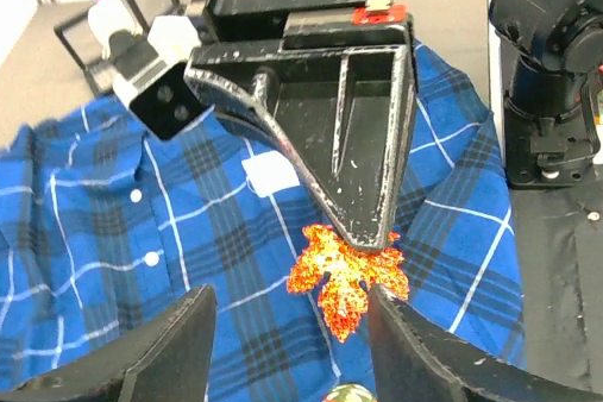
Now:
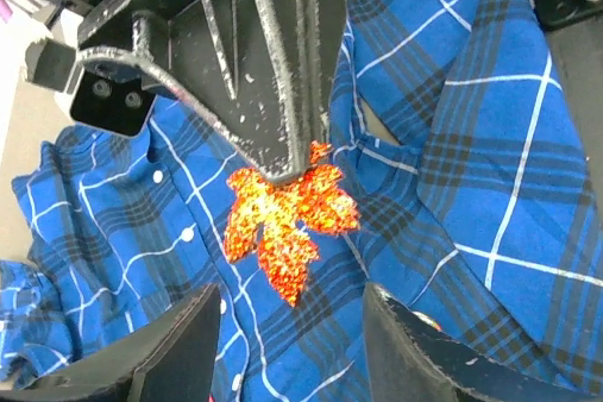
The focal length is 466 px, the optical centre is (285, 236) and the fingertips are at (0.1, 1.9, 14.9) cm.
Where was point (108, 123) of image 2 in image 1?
[155, 124]
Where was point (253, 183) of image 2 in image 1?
[330, 240]
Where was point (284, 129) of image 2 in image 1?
[379, 214]
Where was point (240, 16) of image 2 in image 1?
[355, 115]
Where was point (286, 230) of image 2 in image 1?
[351, 284]
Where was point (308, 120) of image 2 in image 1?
[391, 213]
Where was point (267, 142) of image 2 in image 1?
[359, 216]
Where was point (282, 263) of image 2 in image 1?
[342, 308]
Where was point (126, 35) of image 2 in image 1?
[243, 77]
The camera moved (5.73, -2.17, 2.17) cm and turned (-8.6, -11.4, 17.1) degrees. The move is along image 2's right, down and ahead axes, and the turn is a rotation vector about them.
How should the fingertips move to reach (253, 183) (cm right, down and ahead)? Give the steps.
In image 1: (330, 240)
Lens distortion: small
With the camera's turn undone = (330, 240) rotated by (8.6, 11.4, -17.1) degrees = (415, 141)
Parallax in x = 415 - 253 = 162 px
Pixels from centre = 415 - 285 = 130 px
Depth = (focal length * move right - pixels from centre * move ahead) / parallax = (466 * 5.73 - 130 * 2.17) / 162 = (2670.18 - 282.1) / 162 = 2388.08 / 162 = 14.7 cm
Right of the camera = (x - centre x) * depth / focal length = (253 - 285) * 14.7 / 466 = -1.0 cm
Down from the camera = (y - centre y) * depth / focal length = (183 - 236) * 14.7 / 466 = -1.7 cm
From the fingertips = (right, down, depth) - fingertips = (-1.0, -1.7, 14.7) - (0.1, 1.9, 14.9) = (-1.1, -3.6, -0.2) cm
Would closing now pinch that exact spot? no
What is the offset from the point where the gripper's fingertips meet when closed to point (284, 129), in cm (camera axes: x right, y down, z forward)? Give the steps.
In image 1: (379, 214)
Lens distortion: small
With the camera's turn undone = (379, 214) rotated by (8.6, 11.4, -17.1) degrees = (460, 96)
Parallax in x = 460 - 284 = 176 px
Pixels from centre = 460 - 285 = 175 px
Depth = (focal length * move right - pixels from centre * move ahead) / parallax = (466 * 5.73 - 175 * 2.17) / 176 = (2670.18 - 379.75) / 176 = 2290.43 / 176 = 13.0 cm
Right of the camera = (x - centre x) * depth / focal length = (284 - 285) * 13.0 / 466 = 0.0 cm
Down from the camera = (y - centre y) * depth / focal length = (129 - 236) * 13.0 / 466 = -3.0 cm
From the fingertips = (right, down, depth) - fingertips = (0.0, -3.0, 13.0) - (0.1, 1.9, 14.9) = (-0.1, -4.9, -1.9) cm
Would closing now pinch that exact spot? no
